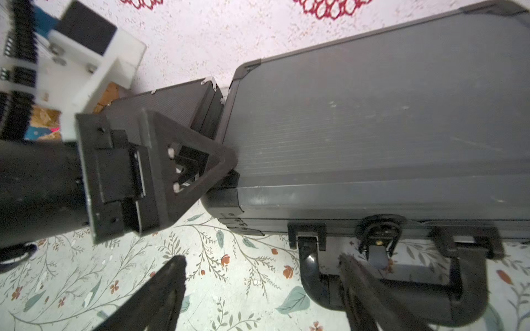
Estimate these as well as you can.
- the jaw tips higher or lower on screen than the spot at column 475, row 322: higher
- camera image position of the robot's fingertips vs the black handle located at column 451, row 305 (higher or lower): higher
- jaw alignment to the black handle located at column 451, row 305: 14.2 cm right, 6.5 cm down
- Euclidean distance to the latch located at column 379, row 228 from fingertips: 10.5 cm
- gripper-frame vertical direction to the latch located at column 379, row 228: down
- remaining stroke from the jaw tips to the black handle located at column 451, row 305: 1.9 cm
